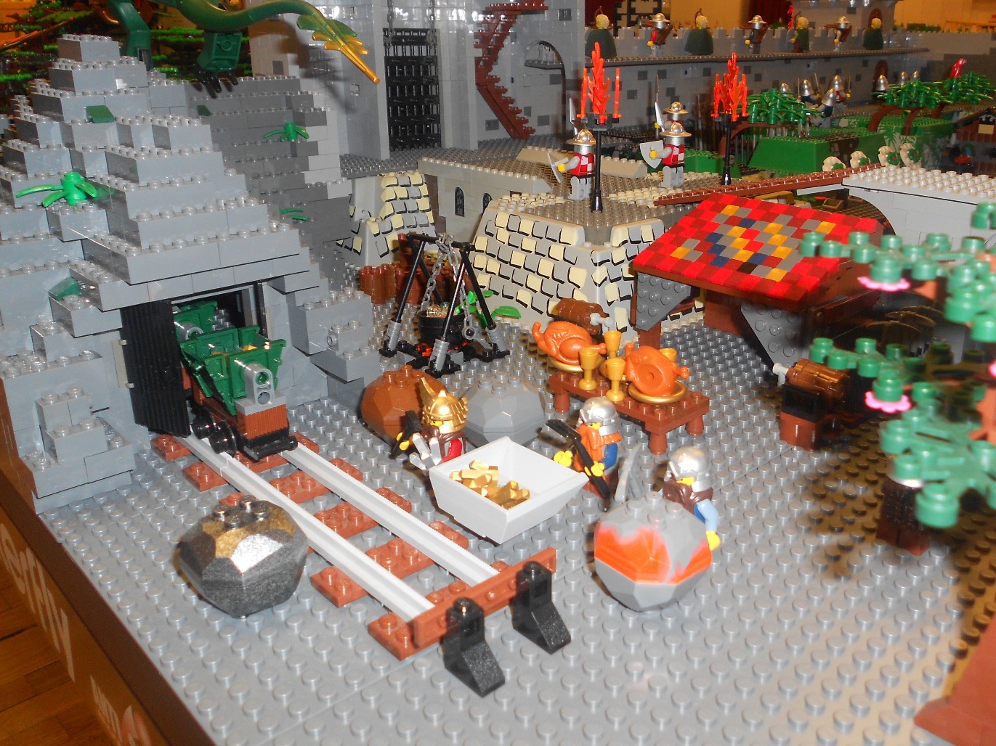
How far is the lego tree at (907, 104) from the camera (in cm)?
95.0
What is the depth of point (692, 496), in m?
0.28
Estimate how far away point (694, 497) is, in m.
0.28
